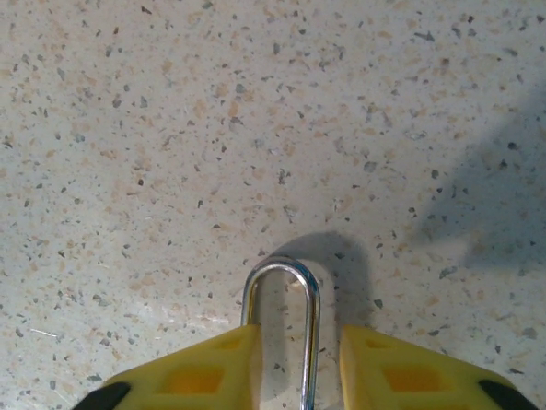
In the image from the wrist camera, what shift lines the gripper up on the thin silver shackle near (x=293, y=266)? Reply in plain English.
The move is 0.002 m left and 0.010 m up.

fingertips to the thin silver shackle near (x=293, y=266), forward component along the gripper's pointing direction only? Reply in plain English.
Looks like 0.021 m.

